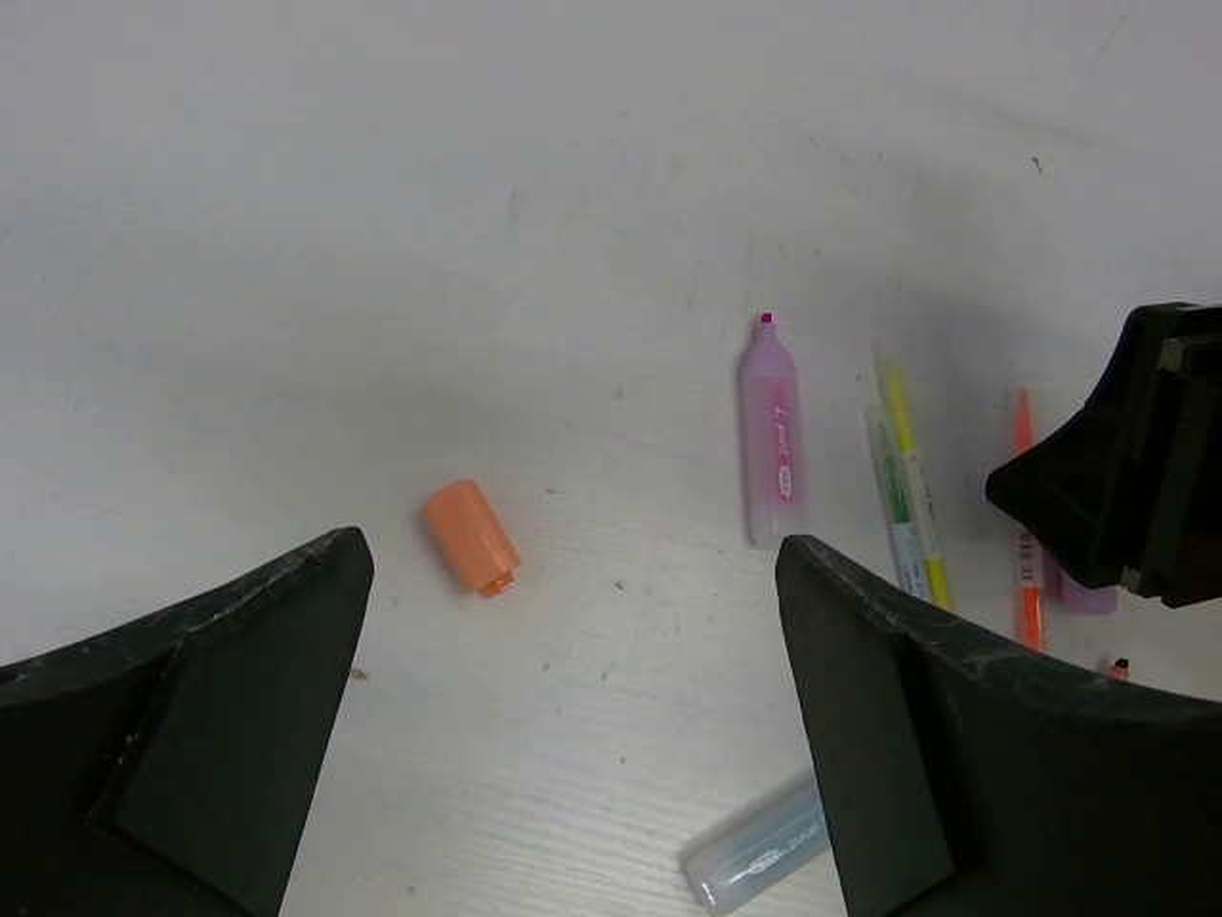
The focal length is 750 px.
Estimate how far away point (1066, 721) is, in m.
0.059
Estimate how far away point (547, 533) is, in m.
0.304
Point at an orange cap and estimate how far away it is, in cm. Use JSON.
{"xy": [472, 541], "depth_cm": 28.2}
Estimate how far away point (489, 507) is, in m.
0.292
